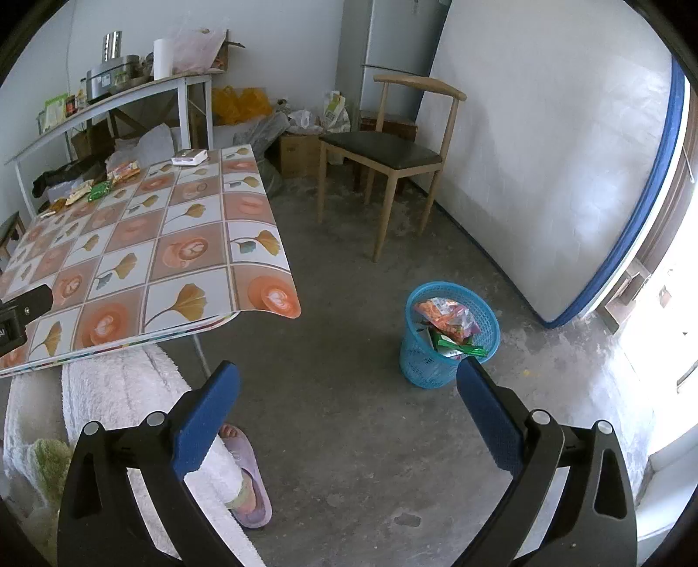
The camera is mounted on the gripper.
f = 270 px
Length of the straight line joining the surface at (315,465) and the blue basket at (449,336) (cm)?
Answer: 42.7
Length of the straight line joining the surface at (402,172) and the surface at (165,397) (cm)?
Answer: 84.3
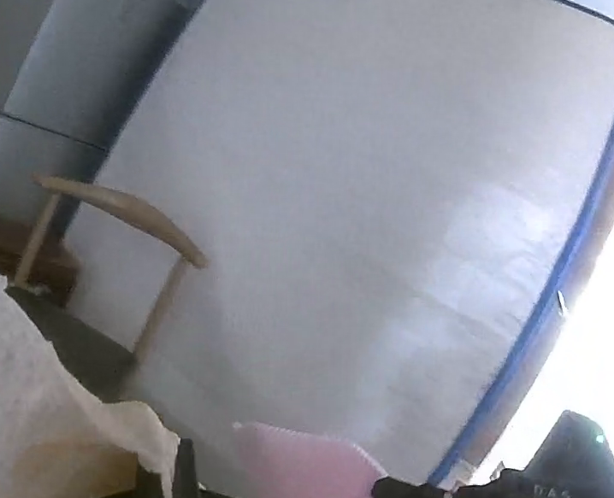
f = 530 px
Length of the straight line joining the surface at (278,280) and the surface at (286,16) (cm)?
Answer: 89.7
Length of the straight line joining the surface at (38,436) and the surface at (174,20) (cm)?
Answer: 207.5
